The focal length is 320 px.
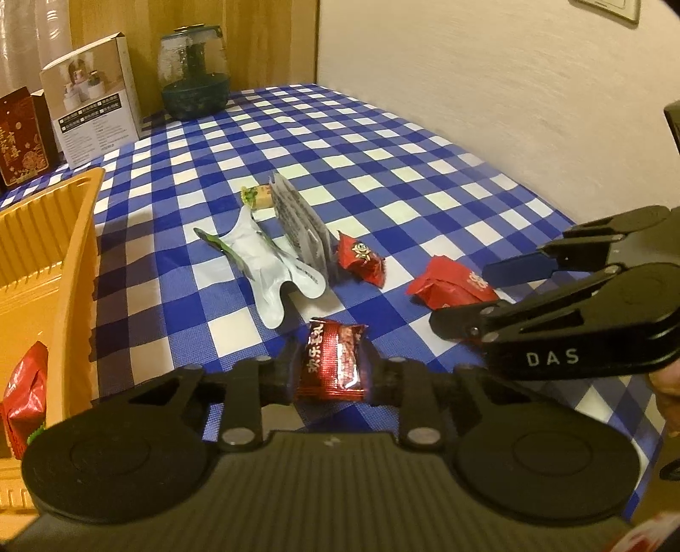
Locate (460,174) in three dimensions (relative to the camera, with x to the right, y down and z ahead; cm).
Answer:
(15.0, -10.9, 33.6)

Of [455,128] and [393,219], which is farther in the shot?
[455,128]

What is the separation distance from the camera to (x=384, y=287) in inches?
8.27

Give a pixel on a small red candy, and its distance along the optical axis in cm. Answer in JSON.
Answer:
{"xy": [361, 257], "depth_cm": 19.8}

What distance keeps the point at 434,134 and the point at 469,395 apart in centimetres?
42.1

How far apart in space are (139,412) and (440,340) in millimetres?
163

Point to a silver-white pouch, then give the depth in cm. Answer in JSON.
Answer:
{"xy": [259, 263], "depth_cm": 19.0}

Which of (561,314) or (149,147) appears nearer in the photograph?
(561,314)

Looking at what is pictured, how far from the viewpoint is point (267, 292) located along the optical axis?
0.173m

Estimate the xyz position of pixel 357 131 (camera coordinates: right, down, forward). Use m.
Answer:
(0.036, -0.191, 0.412)

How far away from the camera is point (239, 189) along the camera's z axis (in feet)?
0.967

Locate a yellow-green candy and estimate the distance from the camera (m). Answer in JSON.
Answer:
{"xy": [257, 196], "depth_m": 0.267}

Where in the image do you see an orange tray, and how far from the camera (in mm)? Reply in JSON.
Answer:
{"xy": [64, 238], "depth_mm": 209}

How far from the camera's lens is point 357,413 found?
145 millimetres

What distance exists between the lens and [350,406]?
5.76 inches

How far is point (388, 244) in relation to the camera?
241 millimetres

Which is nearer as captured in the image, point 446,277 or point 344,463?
point 344,463

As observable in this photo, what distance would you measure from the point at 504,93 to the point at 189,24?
547 mm

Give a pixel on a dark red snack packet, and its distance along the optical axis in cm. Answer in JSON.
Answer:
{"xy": [333, 363], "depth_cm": 15.1}

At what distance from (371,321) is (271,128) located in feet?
1.119

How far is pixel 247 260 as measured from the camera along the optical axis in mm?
194

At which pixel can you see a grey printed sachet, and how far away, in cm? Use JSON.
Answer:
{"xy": [302, 225], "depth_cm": 19.0}

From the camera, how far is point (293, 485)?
4.7cm
